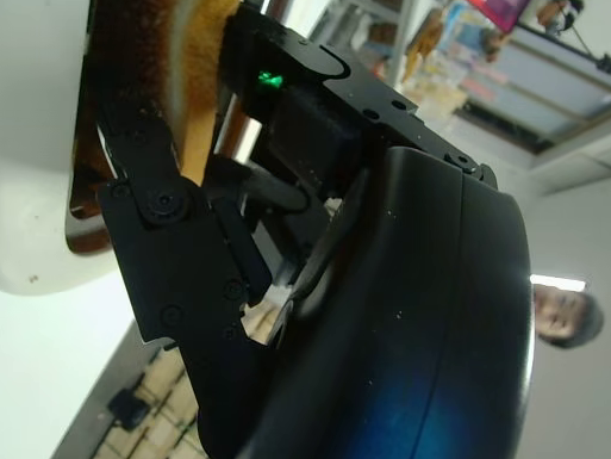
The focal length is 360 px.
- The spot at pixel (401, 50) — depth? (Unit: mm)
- 1108 millimetres
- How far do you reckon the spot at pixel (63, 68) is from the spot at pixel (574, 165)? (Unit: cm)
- 439.6 centimetres
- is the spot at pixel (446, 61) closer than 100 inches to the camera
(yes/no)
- yes
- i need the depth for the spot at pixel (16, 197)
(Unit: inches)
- 3.1 inches
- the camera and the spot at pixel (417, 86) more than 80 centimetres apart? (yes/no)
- yes
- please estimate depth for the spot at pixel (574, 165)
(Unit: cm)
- 357.8 centimetres
